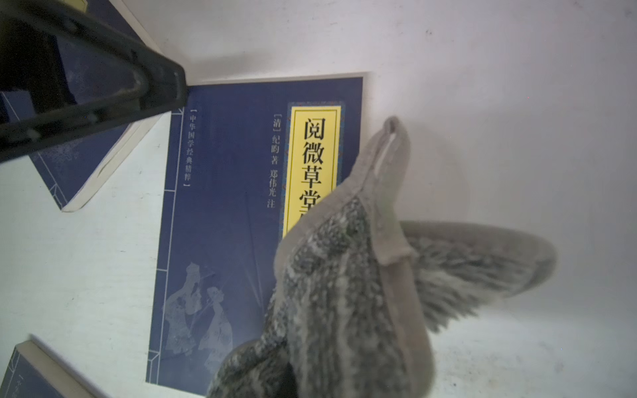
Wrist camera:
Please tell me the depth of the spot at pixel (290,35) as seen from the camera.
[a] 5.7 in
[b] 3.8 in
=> a
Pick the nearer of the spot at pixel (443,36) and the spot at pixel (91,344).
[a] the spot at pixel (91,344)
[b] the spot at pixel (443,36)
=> b
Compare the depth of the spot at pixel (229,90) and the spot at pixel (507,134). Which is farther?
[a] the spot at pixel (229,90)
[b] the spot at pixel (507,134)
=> a
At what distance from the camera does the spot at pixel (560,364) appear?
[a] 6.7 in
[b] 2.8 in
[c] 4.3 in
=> c
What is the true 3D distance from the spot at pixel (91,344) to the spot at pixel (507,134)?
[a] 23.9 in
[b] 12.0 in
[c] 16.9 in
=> b
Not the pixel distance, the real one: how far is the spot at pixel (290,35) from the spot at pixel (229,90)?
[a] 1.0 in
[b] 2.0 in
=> b
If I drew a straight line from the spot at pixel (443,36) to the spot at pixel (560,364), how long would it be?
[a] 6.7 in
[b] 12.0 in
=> a
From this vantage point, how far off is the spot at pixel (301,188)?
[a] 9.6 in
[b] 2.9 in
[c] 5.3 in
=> c
